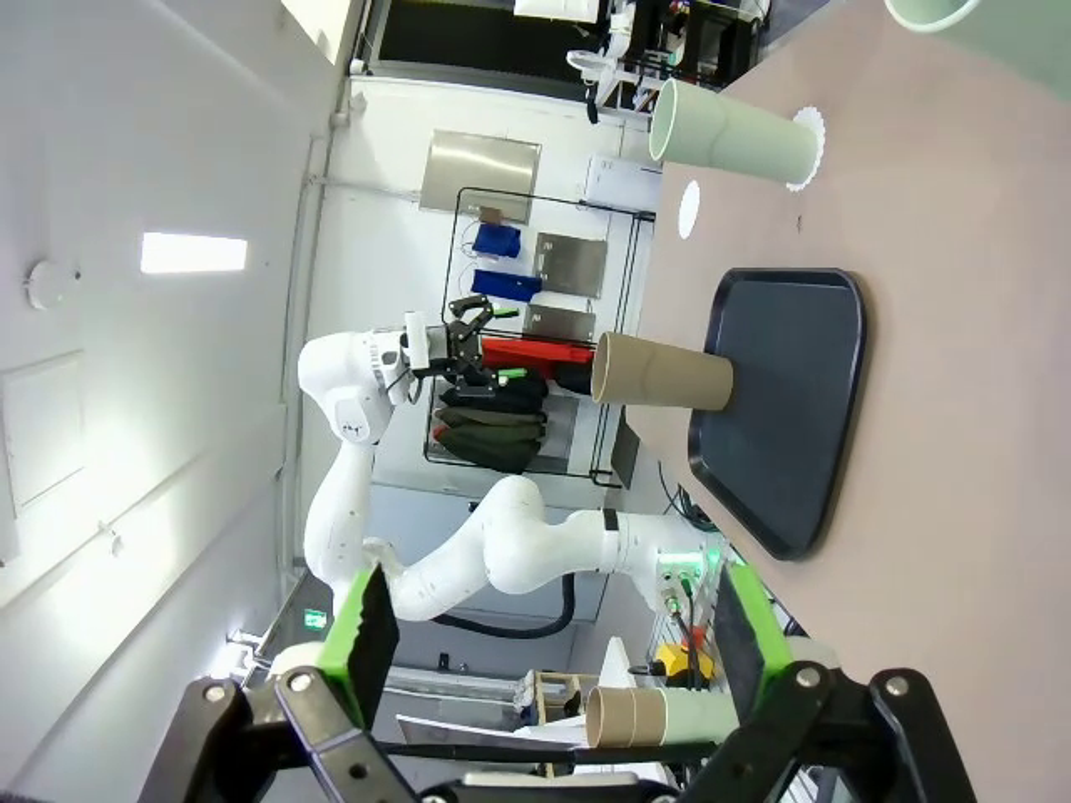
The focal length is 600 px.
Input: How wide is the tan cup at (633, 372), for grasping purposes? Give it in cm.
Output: 7.0 cm.
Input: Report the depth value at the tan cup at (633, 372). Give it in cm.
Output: 66.8 cm.
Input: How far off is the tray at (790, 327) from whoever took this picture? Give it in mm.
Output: 567 mm.
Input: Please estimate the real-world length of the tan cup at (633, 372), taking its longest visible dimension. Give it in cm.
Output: 17.0 cm.
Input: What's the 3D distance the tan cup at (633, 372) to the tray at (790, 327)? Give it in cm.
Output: 18.3 cm.
